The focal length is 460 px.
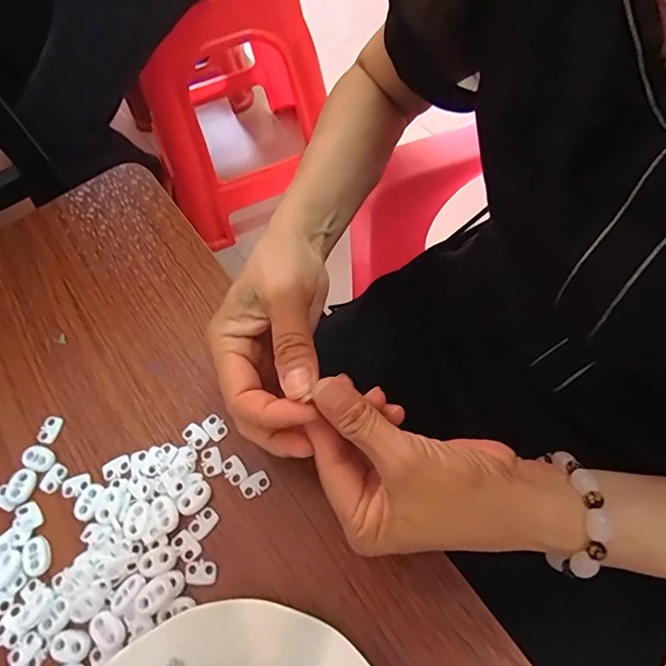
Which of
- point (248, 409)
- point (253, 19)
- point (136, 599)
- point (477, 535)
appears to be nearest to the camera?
point (477, 535)

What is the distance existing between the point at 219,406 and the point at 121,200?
0.784ft

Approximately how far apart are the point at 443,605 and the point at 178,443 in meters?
0.194

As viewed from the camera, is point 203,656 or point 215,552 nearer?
point 203,656

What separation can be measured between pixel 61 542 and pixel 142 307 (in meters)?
0.176

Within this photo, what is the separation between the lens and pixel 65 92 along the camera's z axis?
2.149 feet

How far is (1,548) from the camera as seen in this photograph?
0.937ft

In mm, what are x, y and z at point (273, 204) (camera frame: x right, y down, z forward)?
(-144, -310, 1097)

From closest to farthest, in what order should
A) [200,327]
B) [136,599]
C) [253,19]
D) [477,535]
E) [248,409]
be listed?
[477,535] < [248,409] < [136,599] < [200,327] < [253,19]

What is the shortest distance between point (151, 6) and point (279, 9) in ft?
0.744

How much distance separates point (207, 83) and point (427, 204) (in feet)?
2.880

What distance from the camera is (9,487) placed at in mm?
301

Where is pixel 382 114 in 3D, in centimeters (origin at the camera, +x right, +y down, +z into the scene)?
(4.1, -18.1, 37.7)

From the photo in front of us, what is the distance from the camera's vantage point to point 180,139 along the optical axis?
0.872 metres

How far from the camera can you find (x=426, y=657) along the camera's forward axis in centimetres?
24.9

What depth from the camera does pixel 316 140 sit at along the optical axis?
1.131 ft

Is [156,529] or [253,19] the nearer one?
[156,529]

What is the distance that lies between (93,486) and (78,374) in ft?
0.296

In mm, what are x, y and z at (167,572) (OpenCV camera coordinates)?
(-99, 144, 273)

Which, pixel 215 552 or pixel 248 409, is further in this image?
pixel 215 552

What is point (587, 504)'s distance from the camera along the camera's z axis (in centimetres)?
21.1

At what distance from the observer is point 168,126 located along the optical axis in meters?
0.882

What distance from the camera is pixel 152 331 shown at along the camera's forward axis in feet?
1.177
